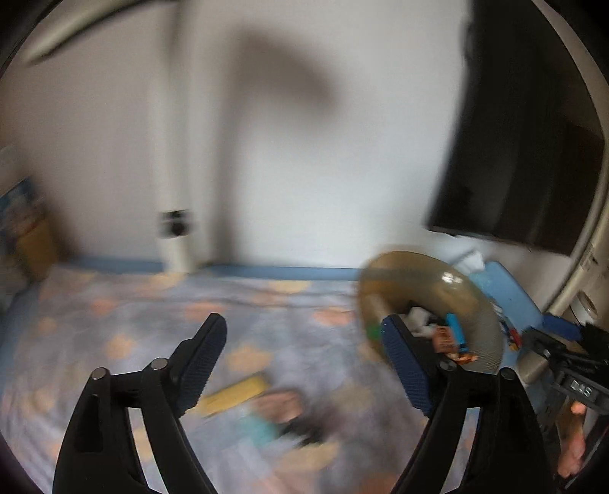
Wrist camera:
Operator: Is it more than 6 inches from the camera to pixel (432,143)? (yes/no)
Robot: Yes
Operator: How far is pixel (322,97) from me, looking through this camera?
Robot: About 10.4 inches
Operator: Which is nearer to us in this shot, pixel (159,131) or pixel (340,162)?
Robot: Pixel (159,131)
